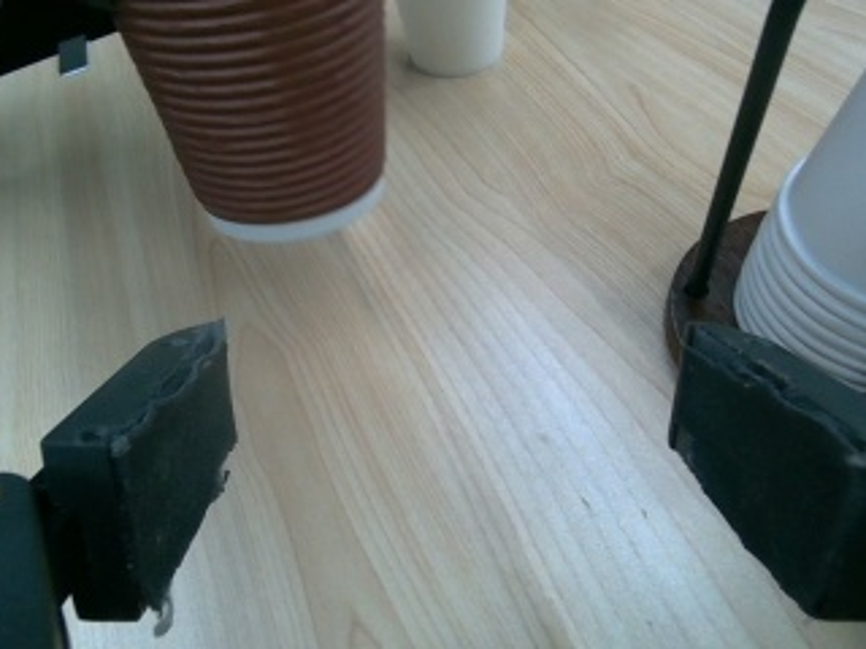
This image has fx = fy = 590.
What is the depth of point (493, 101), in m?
0.31
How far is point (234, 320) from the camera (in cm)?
25.2
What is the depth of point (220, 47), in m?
0.14
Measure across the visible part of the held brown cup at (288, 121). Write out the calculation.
Physical span ≈ 6.4 cm
Opposite edges: (161, 121), (385, 121)
Apparent span = 385 − 161 = 224 px
